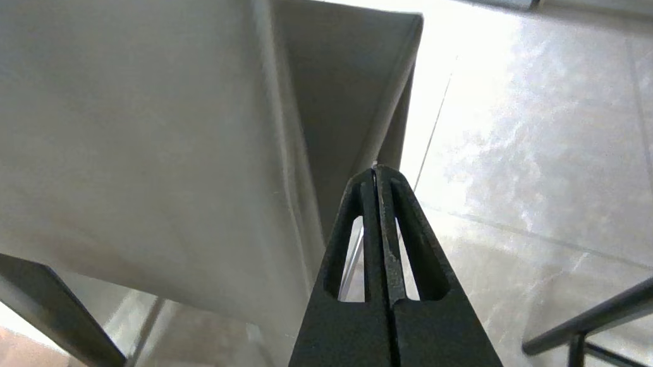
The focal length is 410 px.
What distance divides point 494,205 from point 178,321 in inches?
30.58

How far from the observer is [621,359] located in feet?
2.099

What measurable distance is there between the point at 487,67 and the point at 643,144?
0.522 metres

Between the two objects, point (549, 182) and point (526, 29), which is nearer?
point (549, 182)

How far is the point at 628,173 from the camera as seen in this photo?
1.067 metres

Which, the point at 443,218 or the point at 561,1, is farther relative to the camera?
the point at 561,1

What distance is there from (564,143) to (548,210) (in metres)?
0.268

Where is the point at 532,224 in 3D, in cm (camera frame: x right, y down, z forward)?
(50.3, 10.0, 96.9)

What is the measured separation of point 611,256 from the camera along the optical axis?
0.909m

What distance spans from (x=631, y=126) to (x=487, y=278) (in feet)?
2.436

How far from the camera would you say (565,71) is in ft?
4.450

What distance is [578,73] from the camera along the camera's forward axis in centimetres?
134.5

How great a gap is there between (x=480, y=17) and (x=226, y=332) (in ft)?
4.785

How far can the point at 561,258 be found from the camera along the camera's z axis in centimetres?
90.6

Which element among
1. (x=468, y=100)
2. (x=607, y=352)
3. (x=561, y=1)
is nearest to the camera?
(x=607, y=352)

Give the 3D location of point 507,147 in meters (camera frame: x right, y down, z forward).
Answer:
(0.513, -0.102, 1.132)

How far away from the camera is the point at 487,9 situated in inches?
63.46

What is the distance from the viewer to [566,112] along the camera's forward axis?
1227 mm

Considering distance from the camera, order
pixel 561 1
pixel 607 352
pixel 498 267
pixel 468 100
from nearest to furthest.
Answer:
pixel 607 352 → pixel 498 267 → pixel 468 100 → pixel 561 1

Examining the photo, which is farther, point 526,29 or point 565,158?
point 526,29

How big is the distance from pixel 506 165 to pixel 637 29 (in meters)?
0.979

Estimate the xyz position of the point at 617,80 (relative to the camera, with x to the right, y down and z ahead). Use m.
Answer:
(0.973, -0.345, 1.322)

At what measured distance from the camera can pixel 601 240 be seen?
3.065 ft
